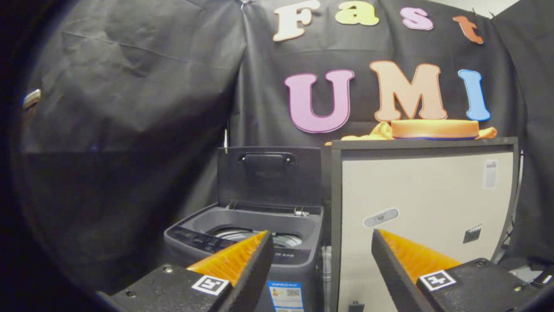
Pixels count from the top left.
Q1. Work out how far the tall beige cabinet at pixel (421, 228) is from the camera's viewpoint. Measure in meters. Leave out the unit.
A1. 0.248

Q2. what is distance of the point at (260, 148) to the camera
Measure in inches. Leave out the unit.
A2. 25.4

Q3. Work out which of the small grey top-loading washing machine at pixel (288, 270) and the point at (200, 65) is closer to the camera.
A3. small grey top-loading washing machine at pixel (288, 270)

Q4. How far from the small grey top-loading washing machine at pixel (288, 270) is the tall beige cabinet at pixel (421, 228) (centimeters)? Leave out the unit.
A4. 25.0

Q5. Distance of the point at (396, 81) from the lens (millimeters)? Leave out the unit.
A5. 688

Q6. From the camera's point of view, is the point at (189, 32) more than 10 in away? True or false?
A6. True.

